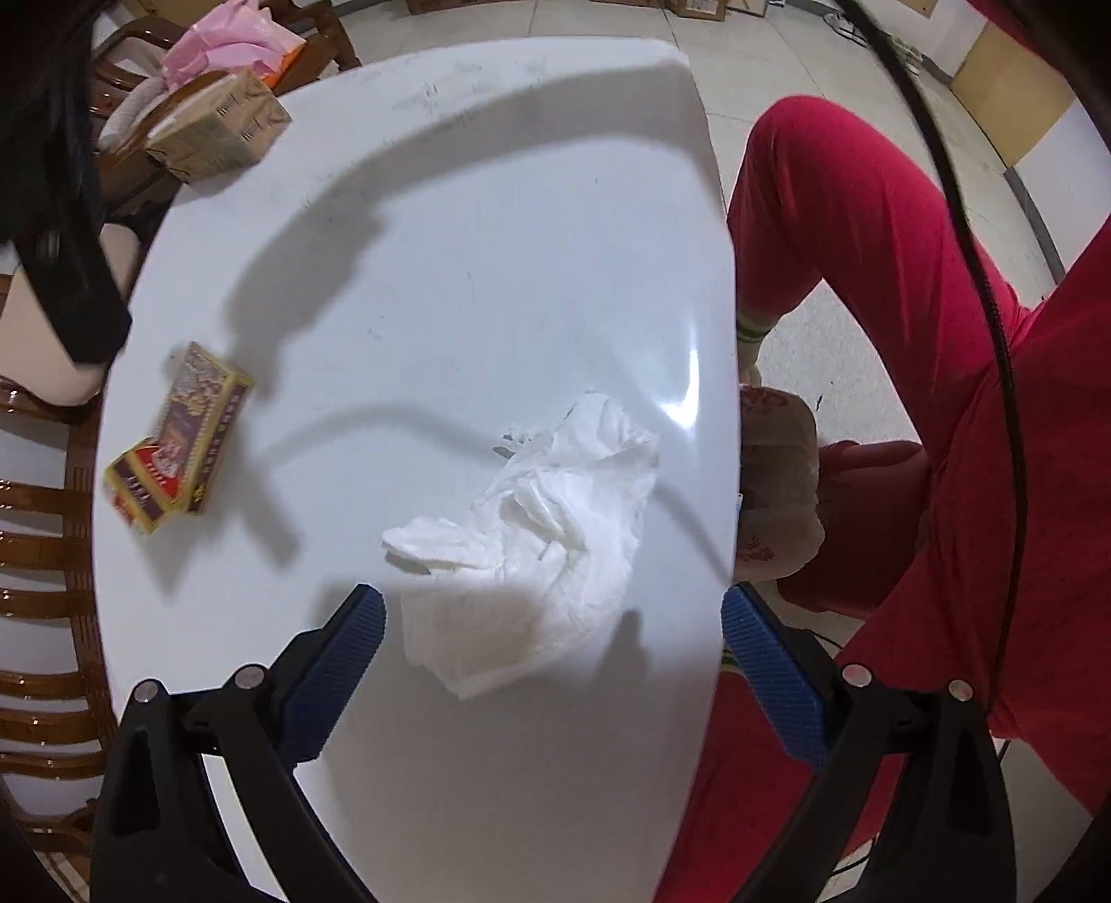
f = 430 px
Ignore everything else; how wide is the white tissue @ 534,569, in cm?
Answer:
Approximately 6.7 centimeters.
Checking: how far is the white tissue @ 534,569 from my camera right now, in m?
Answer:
Approximately 0.145 meters.
